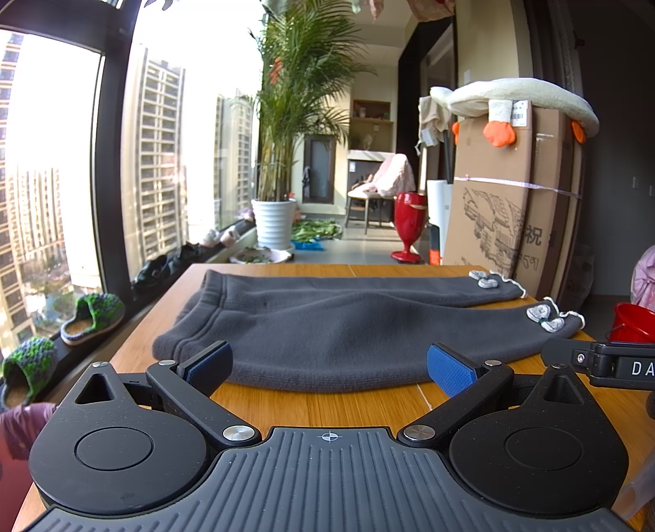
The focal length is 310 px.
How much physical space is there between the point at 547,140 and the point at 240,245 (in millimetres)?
1758

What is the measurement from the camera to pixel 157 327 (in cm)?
27.9

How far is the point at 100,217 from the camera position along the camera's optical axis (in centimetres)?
75.6

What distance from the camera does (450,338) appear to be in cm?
28.0

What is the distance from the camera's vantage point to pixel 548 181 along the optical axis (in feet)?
1.736

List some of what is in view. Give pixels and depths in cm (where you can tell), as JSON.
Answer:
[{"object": "potted palm", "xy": [278, 197], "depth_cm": 205.0}, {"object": "wooden table", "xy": [328, 405], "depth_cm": 19.7}, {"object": "cuffs", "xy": [545, 317], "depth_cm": 30.1}, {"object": "window wall", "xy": [102, 164]}, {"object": "red vase", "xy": [409, 225], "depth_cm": 212.5}]

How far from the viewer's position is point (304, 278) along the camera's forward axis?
1.318 ft

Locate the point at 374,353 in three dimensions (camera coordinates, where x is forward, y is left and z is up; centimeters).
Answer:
(25.2, -3.9, -7.0)

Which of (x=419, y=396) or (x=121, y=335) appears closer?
(x=419, y=396)

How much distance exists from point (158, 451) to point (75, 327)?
2.905ft

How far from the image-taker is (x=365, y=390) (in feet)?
0.693

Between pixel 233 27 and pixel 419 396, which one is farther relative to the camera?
pixel 233 27

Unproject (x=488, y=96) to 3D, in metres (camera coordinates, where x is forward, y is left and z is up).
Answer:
(0.559, -0.371, 0.406)

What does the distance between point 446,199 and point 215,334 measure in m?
1.424

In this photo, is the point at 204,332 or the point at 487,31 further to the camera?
the point at 487,31

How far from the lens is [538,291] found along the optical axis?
2.006 ft

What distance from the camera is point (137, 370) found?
0.691ft

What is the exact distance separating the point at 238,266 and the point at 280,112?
68.79 inches
